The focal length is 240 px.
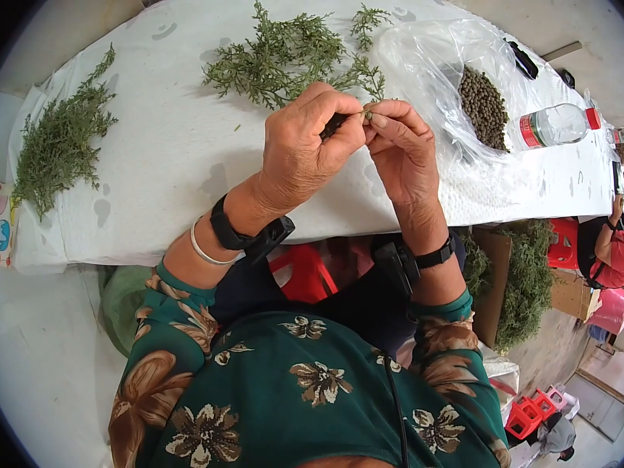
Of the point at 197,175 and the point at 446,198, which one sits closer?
the point at 197,175

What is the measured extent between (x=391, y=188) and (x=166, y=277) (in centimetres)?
29.2

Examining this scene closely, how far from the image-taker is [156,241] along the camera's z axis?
30.4 cm

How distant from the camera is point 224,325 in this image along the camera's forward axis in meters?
0.459

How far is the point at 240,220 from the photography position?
0.721 feet

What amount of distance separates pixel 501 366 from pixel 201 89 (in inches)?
39.42

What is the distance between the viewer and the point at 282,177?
18.7cm

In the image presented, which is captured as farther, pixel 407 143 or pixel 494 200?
pixel 494 200

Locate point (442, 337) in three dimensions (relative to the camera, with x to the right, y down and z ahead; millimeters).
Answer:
(178, 143, 271)

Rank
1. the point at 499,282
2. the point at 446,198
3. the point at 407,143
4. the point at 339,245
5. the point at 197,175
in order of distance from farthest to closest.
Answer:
the point at 339,245 > the point at 499,282 > the point at 446,198 > the point at 197,175 > the point at 407,143

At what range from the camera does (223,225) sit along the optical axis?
22.5 cm

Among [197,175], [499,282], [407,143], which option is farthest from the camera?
[499,282]

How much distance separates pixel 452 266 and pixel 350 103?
23.7 cm

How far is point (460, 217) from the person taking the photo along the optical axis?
1.082 feet

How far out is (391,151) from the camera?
0.240 metres

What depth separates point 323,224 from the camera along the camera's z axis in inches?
12.45

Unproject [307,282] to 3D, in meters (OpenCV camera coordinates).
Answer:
(-0.014, 0.140, 0.691)

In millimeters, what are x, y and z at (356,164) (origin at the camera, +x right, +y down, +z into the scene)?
(60, -94, 310)

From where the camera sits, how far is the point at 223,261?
0.258m

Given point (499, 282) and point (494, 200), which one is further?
point (499, 282)

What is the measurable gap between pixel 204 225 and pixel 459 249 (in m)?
0.386

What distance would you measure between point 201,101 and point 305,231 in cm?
24.6

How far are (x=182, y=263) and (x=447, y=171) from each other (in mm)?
391
